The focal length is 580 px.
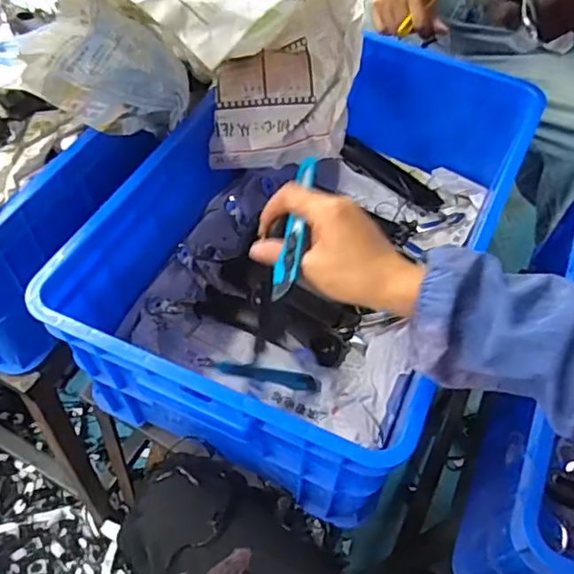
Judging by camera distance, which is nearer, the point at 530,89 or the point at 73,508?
the point at 530,89

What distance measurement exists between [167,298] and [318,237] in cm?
30.5

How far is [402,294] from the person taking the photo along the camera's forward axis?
404 millimetres

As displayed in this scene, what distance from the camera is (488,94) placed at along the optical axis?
27.91 inches

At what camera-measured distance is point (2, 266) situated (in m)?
0.539

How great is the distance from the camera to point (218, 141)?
65.6 cm

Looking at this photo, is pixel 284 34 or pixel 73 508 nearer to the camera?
pixel 284 34

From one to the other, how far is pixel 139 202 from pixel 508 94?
45.2 centimetres

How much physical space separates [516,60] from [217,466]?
2.628 ft

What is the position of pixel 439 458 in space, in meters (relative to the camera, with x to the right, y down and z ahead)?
(0.262, 0.294, 0.994)

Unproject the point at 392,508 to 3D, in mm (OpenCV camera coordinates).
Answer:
(189, 394, 1035)

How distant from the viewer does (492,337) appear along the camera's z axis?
1.231 ft

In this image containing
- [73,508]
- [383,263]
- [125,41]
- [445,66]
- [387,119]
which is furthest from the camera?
[73,508]

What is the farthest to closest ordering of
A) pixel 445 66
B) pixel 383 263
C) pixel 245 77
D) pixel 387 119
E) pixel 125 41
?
pixel 387 119, pixel 445 66, pixel 245 77, pixel 125 41, pixel 383 263

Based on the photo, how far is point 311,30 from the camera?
65.3 cm

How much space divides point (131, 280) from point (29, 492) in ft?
2.053

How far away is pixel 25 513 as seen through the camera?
102.2 cm

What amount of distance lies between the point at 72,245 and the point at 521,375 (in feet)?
1.277

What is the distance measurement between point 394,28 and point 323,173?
0.209m

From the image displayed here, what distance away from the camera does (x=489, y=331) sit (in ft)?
1.238

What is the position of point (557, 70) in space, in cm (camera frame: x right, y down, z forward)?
(42.8, -34.2, 91.7)

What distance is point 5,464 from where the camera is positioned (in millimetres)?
1085

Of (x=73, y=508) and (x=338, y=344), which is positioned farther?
(x=73, y=508)
